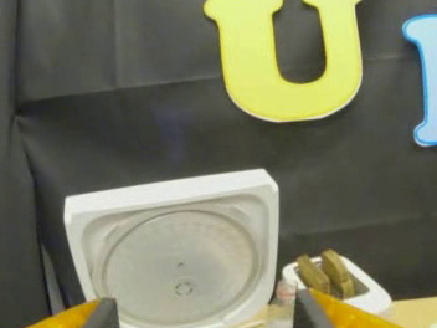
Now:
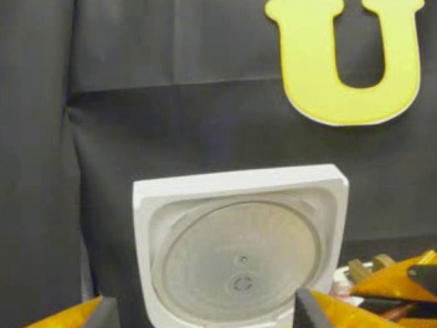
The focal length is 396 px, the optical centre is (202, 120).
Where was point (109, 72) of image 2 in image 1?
[54, 79]
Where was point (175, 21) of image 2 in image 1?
[115, 25]
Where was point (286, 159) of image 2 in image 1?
[229, 160]
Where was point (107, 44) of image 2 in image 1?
[51, 51]
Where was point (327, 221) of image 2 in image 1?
[260, 226]
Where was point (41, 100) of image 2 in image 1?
out of view
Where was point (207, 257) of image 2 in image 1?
[145, 265]
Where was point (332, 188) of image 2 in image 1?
[262, 194]
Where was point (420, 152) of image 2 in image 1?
[366, 143]
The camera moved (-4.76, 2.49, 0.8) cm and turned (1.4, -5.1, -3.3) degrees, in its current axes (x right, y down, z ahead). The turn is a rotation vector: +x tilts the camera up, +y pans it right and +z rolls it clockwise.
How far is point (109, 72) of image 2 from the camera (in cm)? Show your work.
In image 1: (54, 79)
Lens distortion: too large to triangulate
Estimated depth ≈ 97.2 cm
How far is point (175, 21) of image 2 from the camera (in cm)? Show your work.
In image 1: (115, 25)
Lens distortion: too large to triangulate
Estimated depth ≈ 94.4 cm
